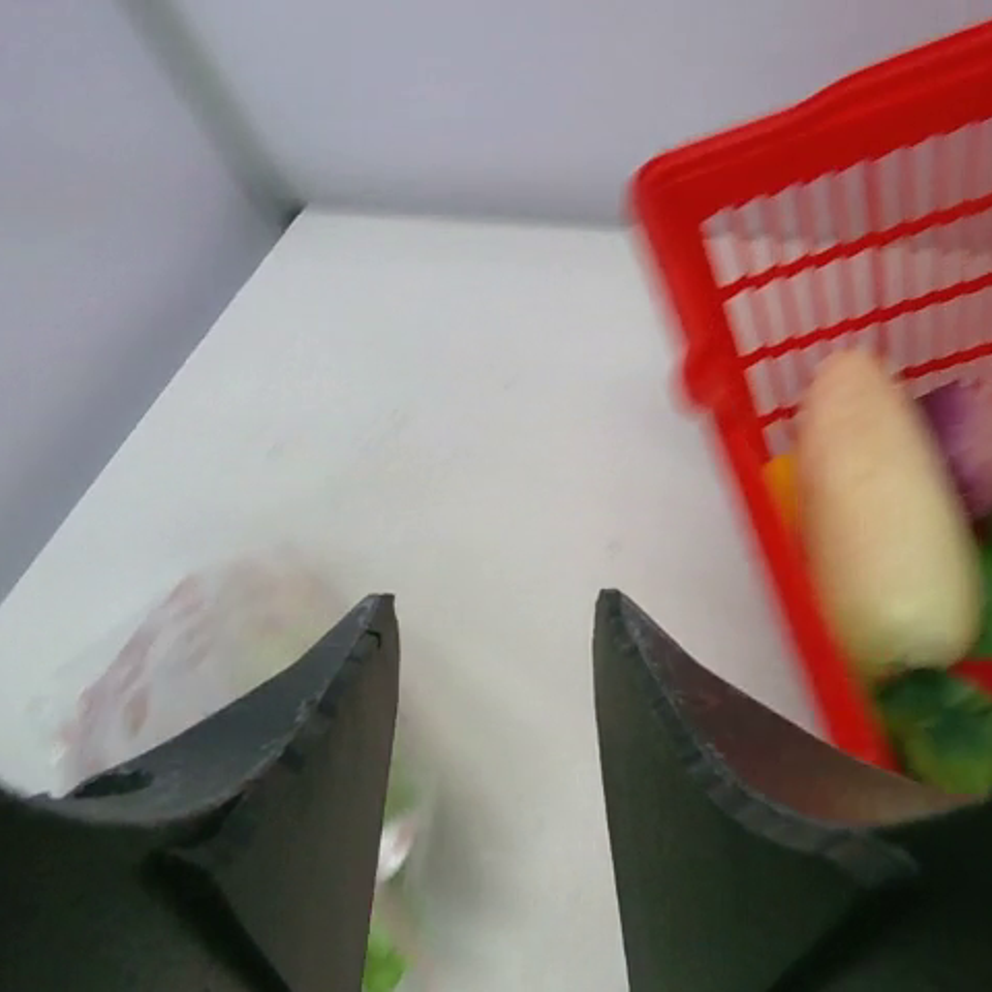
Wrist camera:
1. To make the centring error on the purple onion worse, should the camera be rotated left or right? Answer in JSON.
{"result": "left"}
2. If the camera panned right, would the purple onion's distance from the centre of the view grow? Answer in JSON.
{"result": "no"}
